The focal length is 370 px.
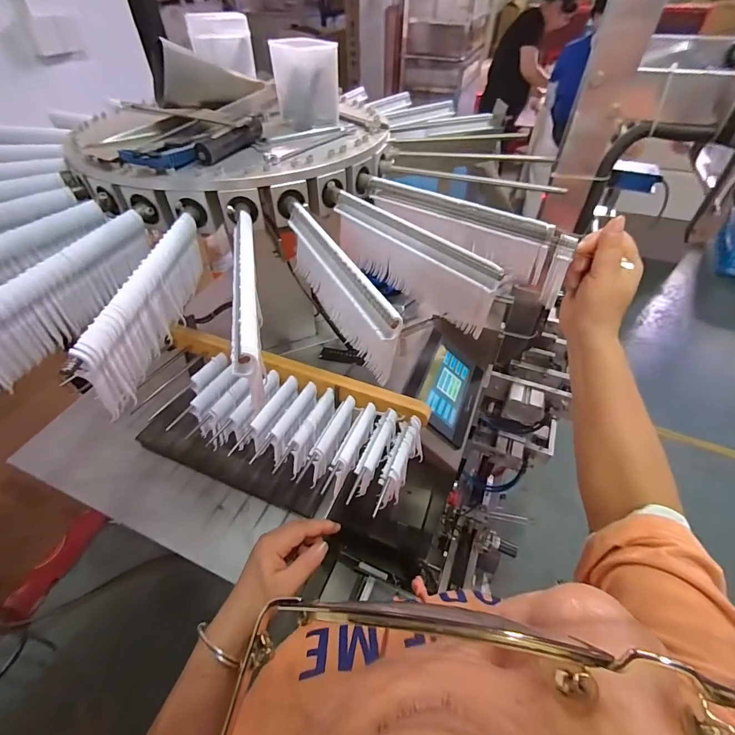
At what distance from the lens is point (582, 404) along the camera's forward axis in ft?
1.249

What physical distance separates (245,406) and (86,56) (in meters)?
1.625

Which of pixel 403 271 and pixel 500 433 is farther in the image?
pixel 500 433

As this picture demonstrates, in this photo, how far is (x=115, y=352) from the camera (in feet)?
0.887

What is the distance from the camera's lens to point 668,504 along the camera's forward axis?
33.6cm

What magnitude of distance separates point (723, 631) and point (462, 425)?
1.436ft

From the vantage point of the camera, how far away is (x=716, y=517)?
1533mm

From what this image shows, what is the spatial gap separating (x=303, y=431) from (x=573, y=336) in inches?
11.99

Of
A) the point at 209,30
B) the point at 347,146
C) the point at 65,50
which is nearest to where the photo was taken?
the point at 347,146

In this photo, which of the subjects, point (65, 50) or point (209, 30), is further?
point (65, 50)

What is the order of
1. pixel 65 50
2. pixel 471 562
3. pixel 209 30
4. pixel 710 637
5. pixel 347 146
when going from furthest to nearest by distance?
pixel 65 50 > pixel 471 562 > pixel 209 30 > pixel 347 146 > pixel 710 637

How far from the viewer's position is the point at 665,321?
2158 mm

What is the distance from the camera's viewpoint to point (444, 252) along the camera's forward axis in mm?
341

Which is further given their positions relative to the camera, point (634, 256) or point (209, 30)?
point (209, 30)

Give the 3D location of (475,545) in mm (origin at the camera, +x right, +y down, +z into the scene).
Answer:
(297, 490, 1019)

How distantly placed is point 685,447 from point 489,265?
1.934 metres

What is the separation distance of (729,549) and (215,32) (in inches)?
88.89

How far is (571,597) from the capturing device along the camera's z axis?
0.302 feet

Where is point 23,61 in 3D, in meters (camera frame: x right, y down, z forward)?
(-1.015, -0.901, 1.092)

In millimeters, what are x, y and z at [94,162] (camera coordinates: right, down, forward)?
(-292, -218, 395)

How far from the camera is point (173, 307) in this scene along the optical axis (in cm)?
35.2

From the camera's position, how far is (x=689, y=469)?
5.385 ft

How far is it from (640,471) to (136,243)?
0.546 metres
